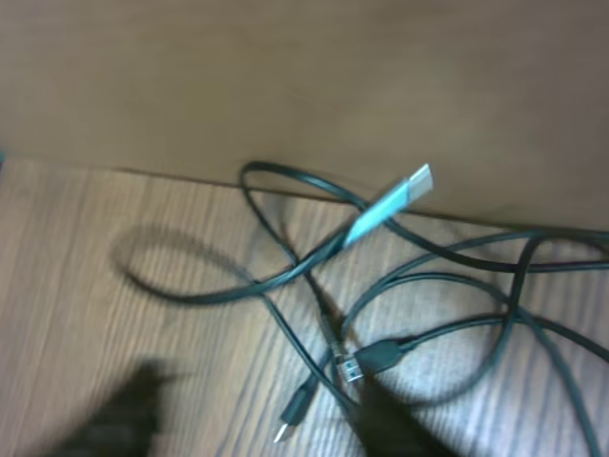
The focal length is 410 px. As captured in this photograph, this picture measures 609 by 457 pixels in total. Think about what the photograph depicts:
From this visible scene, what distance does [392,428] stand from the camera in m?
0.077

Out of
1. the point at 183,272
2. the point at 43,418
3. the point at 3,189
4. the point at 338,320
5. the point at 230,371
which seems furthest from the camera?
the point at 3,189

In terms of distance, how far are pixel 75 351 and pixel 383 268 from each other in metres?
0.293

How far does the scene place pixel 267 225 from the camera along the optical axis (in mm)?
304

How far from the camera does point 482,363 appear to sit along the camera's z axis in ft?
0.784

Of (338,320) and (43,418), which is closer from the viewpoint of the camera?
(338,320)

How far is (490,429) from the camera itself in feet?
0.762

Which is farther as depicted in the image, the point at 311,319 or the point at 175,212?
the point at 175,212

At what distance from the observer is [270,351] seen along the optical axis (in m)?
0.289

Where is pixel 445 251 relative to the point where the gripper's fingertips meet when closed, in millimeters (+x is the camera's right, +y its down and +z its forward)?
(93, -20, 159)

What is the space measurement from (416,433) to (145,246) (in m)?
0.325

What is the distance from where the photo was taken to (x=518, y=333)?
23.5 cm

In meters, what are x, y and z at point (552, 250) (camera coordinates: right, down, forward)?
(0.133, 0.012, 0.235)

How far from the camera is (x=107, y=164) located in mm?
338

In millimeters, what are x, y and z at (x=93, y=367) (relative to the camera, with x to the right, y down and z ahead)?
(-189, 125, 351)

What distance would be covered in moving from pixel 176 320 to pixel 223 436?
0.093 metres

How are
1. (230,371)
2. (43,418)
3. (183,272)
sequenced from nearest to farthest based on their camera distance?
(230,371) < (183,272) < (43,418)

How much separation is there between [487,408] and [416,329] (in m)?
0.054

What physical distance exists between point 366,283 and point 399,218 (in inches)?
1.84

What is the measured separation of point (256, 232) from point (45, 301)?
0.252 metres

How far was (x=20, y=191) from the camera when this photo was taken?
442mm

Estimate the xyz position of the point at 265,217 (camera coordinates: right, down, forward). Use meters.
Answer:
(-0.030, -0.008, 0.308)

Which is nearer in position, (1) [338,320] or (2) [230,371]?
(1) [338,320]

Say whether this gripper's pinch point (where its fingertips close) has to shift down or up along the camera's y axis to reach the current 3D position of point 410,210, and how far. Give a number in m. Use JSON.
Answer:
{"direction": "up", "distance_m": 0.046}

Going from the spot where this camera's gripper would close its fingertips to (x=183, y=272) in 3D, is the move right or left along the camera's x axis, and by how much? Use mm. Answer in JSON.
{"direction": "left", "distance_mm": 90}

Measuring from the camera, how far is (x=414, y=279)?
260 mm

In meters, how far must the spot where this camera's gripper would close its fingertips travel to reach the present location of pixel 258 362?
0.207
